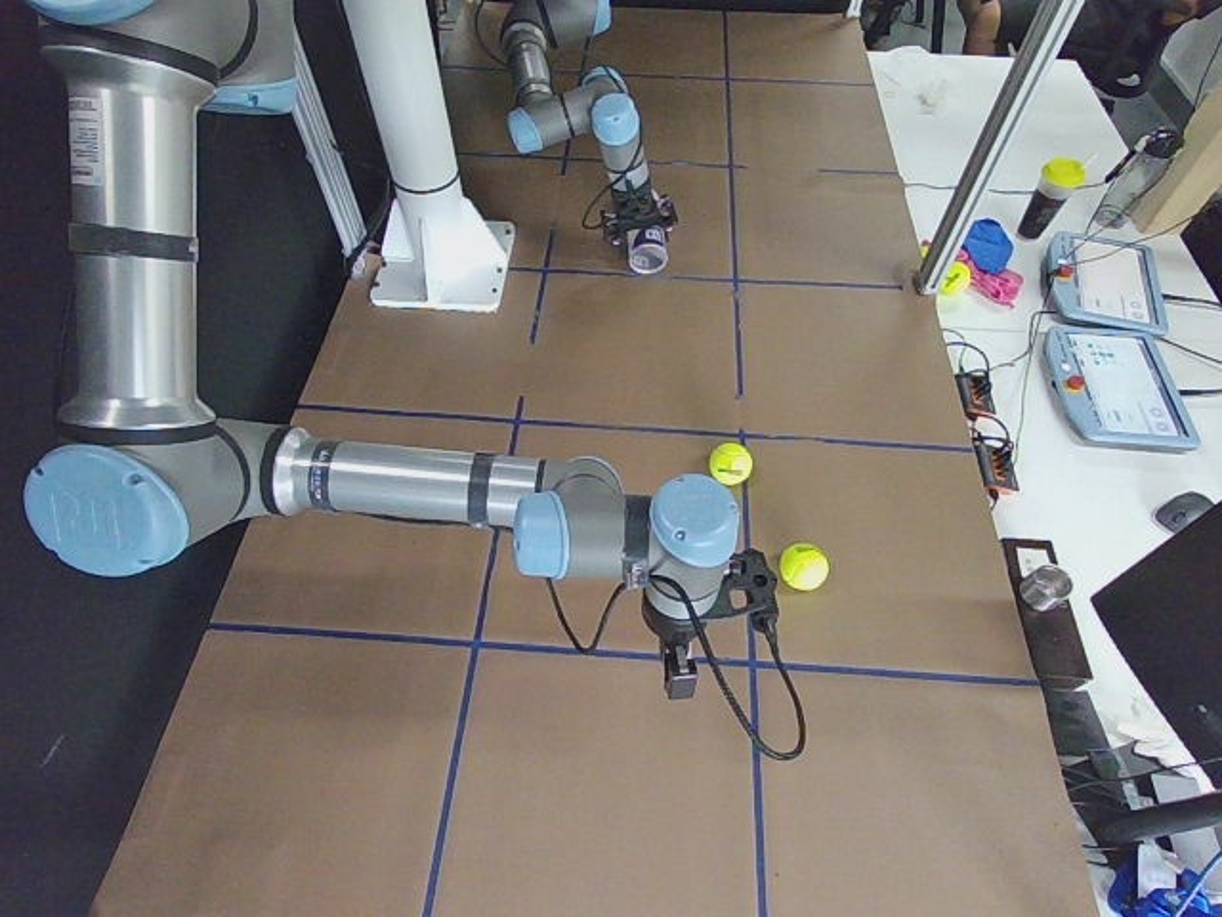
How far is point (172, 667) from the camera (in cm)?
111.9
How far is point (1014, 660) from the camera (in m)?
1.008
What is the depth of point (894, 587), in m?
1.074
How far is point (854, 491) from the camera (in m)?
1.170
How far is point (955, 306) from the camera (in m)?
1.569
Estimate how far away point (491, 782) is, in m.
0.917
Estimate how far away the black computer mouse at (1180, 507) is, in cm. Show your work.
Edges: (1159, 521), (1200, 493)
True size ≈ 8.4 cm
Size in pixels = √((1200 − 1159)² + (521 − 493)²) = 50 px
Focal length ≈ 710 px
Distance = focal length × true size ÷ size in pixels = 710 × 8.4 ÷ 50 = 119.3 cm
